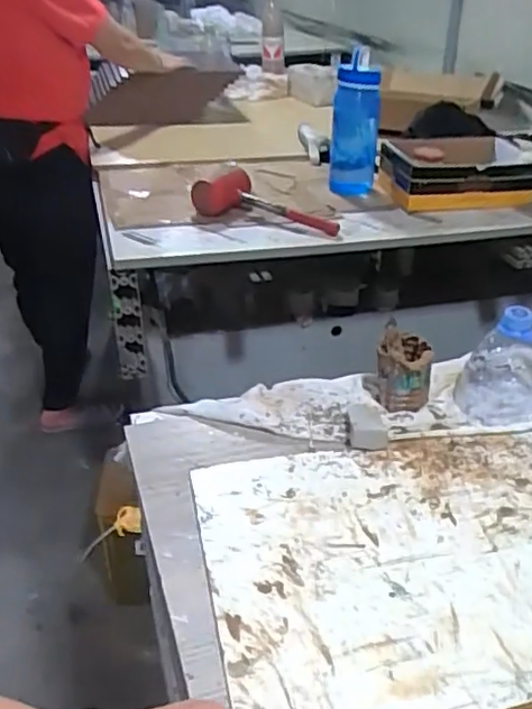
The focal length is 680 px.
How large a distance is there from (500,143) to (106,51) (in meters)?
1.088

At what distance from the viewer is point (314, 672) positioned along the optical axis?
1.635ft

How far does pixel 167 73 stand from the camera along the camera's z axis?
2.316m

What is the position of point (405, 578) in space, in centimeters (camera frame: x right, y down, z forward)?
(12.1, 19.4, 57.9)

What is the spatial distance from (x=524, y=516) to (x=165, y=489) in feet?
1.168

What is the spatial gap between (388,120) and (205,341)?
3.044ft

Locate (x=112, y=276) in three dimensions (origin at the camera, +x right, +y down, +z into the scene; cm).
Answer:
(-29.6, -14.9, 135.0)

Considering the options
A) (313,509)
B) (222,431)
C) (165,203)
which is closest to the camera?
(313,509)

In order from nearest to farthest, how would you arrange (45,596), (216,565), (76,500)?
(216,565) → (45,596) → (76,500)

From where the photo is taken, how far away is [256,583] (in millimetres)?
576

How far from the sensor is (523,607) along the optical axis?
1.828 feet

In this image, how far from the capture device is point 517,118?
228.9 centimetres

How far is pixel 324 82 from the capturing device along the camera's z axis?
2.730 meters

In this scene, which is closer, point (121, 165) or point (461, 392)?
point (461, 392)

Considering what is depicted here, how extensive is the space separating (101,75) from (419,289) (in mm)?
1589

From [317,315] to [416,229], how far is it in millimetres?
509

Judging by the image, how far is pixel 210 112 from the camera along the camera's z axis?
2.411 metres

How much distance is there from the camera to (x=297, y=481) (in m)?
0.696

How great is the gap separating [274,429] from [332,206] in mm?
921

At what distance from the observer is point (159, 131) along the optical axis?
223.2cm

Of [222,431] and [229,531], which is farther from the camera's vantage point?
[222,431]

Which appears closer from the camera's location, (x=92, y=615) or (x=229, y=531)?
(x=229, y=531)

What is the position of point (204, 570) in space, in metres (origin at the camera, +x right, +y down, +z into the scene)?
(-0.053, 0.189, 0.591)
